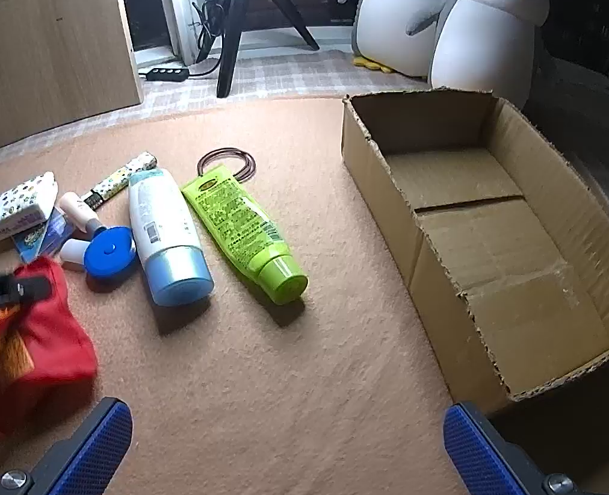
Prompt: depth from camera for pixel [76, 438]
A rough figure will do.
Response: Approximately 7 cm.

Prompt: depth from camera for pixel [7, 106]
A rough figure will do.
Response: Approximately 38 cm.

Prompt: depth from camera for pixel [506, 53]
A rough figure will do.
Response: Approximately 30 cm.

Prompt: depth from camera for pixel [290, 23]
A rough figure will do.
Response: Approximately 51 cm.

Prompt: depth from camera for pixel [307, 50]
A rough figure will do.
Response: Approximately 52 cm.

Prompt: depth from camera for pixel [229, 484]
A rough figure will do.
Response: Approximately 18 cm.

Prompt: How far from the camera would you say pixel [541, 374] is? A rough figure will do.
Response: Around 21 cm.

